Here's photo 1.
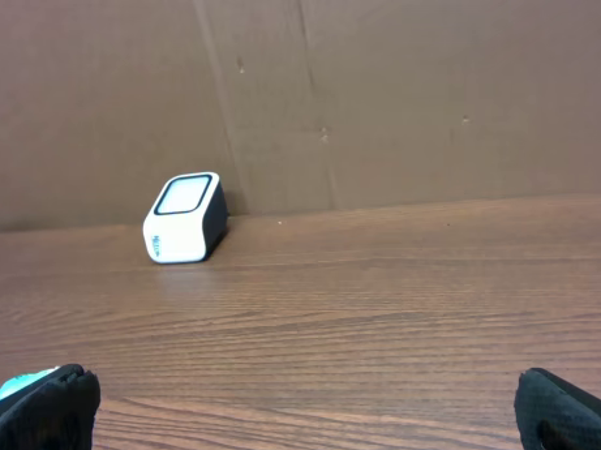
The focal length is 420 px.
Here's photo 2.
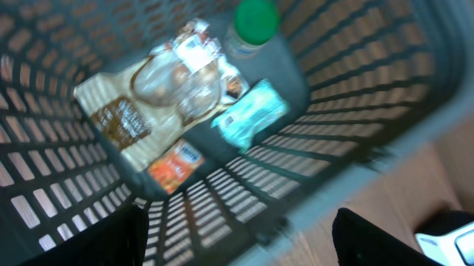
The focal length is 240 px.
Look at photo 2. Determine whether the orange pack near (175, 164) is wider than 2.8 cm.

yes

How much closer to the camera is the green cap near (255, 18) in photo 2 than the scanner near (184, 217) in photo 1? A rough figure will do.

21 cm

